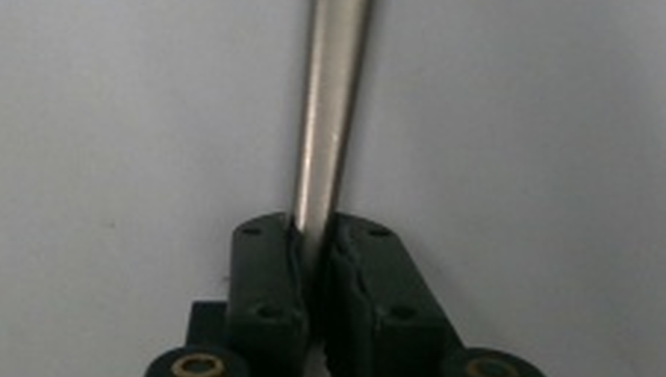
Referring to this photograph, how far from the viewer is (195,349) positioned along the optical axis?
0.069m

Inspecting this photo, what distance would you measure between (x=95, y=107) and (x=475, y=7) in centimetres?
6.6

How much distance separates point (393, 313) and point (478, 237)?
1.70 inches

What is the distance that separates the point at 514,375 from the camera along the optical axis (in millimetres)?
69

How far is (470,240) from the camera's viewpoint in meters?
0.112

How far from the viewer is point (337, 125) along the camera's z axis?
0.357 feet

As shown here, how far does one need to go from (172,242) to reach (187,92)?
0.026m

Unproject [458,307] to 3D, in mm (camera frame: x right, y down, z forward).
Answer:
(21, 20, 112)

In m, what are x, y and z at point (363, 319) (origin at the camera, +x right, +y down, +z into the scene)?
(0.003, 0.015, 0.074)

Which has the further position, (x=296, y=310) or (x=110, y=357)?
(x=110, y=357)

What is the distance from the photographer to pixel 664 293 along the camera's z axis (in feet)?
0.381

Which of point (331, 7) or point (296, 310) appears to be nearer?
point (296, 310)

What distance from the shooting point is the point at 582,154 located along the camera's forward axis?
0.114 meters

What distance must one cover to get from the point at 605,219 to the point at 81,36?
3.69 inches

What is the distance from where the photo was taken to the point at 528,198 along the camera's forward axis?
113 mm

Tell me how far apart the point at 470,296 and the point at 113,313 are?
0.061 meters

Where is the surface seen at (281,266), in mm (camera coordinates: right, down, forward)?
(-7, 10, 81)

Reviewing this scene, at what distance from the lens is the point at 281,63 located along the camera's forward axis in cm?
10.8

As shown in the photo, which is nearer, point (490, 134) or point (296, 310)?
point (296, 310)

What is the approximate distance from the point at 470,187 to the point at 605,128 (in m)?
0.024

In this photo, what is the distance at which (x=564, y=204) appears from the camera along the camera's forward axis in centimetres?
11.4
